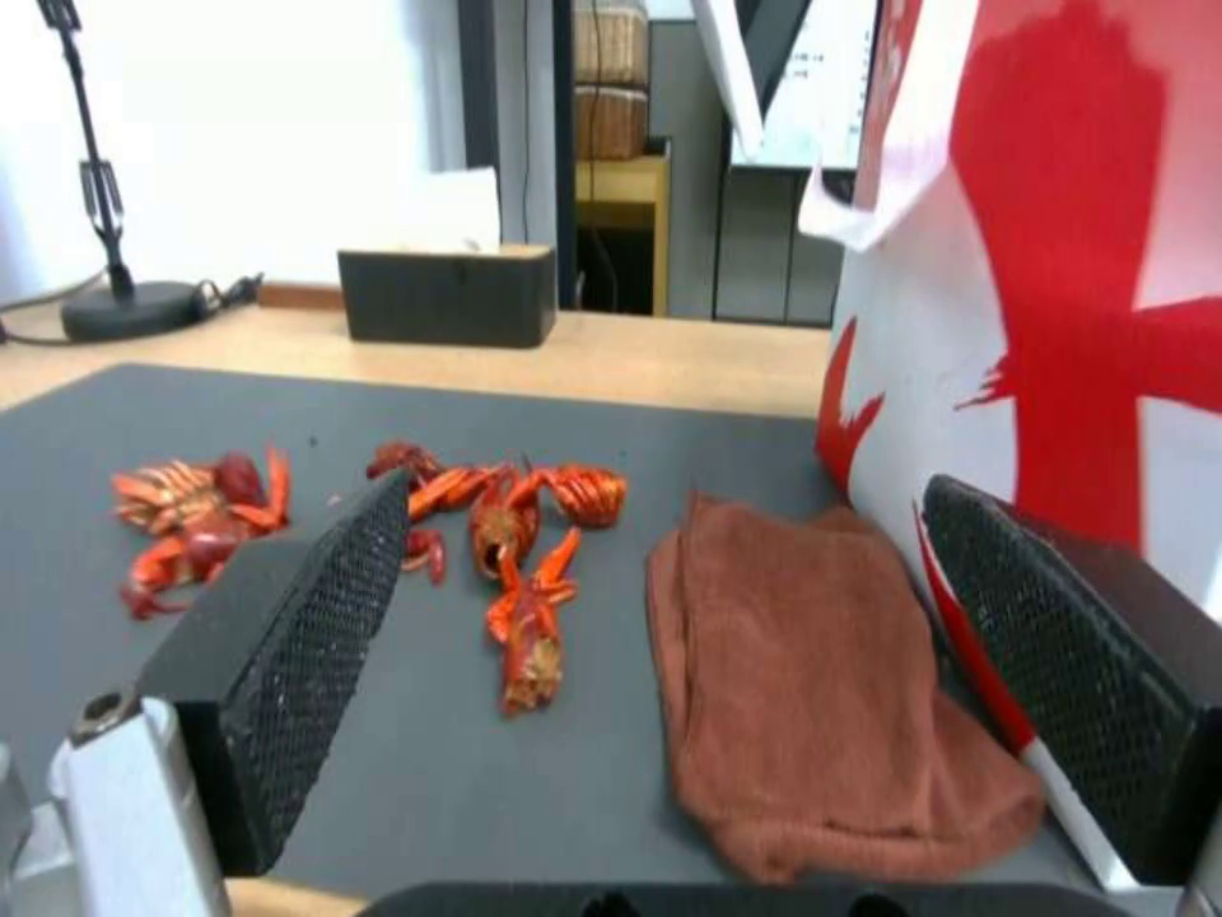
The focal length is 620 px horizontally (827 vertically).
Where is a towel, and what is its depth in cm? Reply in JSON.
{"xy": [802, 662], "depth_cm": 28.7}
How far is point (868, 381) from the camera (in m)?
0.364
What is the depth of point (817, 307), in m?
2.891
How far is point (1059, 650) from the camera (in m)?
0.086
